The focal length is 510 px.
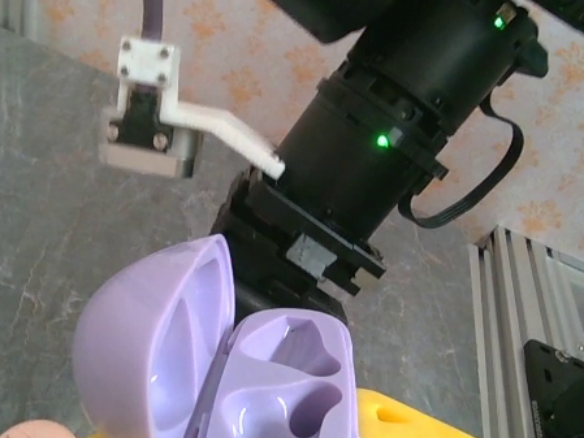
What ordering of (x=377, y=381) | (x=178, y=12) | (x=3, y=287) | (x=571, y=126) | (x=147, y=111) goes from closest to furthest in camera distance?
(x=147, y=111) < (x=3, y=287) < (x=377, y=381) < (x=571, y=126) < (x=178, y=12)

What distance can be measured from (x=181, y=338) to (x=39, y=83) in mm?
611

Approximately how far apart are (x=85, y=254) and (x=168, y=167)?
0.24m

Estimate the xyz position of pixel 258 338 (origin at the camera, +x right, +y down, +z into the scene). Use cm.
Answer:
(-0.6, 2.0, 8.7)

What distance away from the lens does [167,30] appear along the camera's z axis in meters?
0.68

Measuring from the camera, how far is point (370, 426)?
7.2 cm

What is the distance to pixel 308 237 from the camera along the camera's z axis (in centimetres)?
18.8

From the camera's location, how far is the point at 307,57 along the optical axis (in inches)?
25.48

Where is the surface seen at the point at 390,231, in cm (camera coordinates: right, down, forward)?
(11.3, 1.5, 59.4)

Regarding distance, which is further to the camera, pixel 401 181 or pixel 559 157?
pixel 559 157

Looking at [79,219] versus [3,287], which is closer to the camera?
[3,287]

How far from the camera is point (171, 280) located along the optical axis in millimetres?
67

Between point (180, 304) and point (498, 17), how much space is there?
17.4cm

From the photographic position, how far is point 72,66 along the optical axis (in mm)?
642

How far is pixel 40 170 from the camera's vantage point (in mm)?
467

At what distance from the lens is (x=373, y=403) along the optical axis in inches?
3.16

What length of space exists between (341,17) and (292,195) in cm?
6.9

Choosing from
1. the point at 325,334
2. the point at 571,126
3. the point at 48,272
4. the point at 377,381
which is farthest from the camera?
the point at 571,126

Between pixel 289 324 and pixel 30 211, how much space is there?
40.0cm

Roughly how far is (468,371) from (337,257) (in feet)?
1.06

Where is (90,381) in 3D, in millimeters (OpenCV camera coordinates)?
(-23, 19, 57)

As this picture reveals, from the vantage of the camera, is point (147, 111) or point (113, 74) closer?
point (147, 111)

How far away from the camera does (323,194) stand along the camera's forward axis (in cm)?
20.4
